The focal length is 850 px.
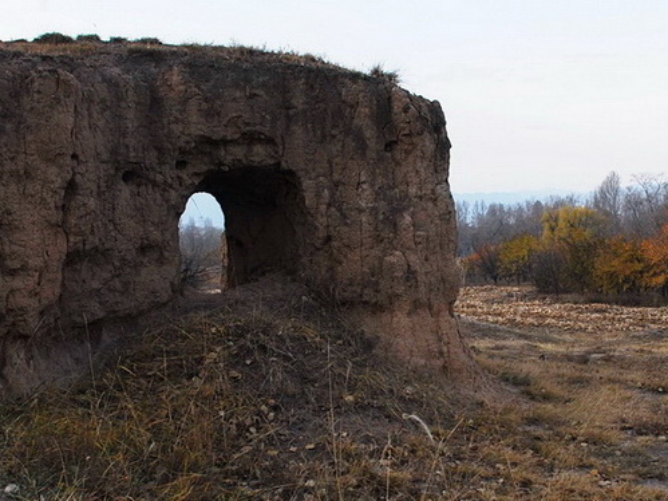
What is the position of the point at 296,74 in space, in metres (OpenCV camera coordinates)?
(-0.46, -2.22, 10.85)

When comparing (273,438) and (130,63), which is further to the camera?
(130,63)

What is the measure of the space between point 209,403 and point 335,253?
10.2 feet

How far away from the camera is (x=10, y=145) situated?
883 cm

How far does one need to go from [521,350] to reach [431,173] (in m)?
7.85

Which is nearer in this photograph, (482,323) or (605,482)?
(605,482)

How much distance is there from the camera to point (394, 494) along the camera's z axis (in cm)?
721

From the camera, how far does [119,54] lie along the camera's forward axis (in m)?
10.5

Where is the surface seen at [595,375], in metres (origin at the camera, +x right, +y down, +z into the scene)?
(4.24, 2.04, 13.45)

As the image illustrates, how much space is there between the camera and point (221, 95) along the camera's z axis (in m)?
10.5

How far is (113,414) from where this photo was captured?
826 centimetres

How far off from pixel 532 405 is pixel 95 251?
18.7 feet

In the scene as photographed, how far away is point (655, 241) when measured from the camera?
139 feet

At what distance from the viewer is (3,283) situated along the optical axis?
28.8 feet

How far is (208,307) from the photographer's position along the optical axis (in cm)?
1061

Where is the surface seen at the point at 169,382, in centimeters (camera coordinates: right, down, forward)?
(-167, 135, 893)

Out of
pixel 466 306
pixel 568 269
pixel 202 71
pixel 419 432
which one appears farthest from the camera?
pixel 568 269

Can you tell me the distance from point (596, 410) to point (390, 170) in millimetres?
4083

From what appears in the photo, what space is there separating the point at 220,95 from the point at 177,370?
3.39 m

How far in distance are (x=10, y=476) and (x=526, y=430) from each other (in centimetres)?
547

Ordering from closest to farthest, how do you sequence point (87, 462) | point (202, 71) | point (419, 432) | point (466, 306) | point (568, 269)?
point (87, 462) → point (419, 432) → point (202, 71) → point (466, 306) → point (568, 269)

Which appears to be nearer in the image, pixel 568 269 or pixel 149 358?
pixel 149 358

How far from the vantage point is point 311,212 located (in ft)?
35.5
